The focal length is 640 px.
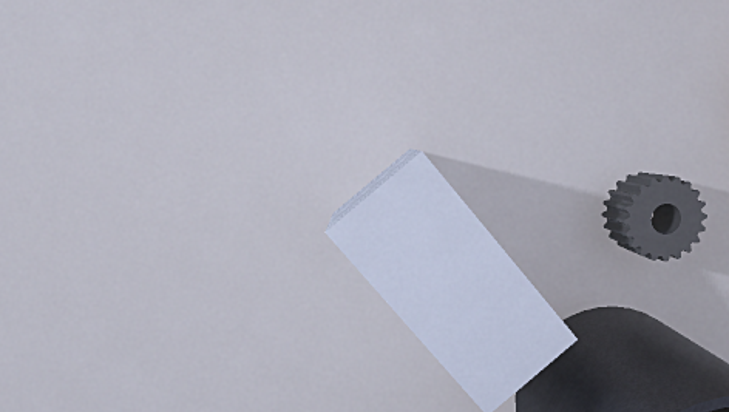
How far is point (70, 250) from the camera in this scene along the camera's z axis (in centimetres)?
24.5

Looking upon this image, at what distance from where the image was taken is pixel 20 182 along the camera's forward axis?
243 mm

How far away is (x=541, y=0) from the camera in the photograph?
23.5 centimetres

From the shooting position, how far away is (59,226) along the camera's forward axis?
0.24 m

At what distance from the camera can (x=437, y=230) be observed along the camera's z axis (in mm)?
193

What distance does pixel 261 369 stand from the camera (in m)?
0.25

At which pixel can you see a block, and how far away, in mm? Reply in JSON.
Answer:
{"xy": [448, 280], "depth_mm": 195}

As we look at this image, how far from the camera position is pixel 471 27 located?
0.24m

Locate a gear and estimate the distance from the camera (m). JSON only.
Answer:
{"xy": [667, 218], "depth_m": 0.231}
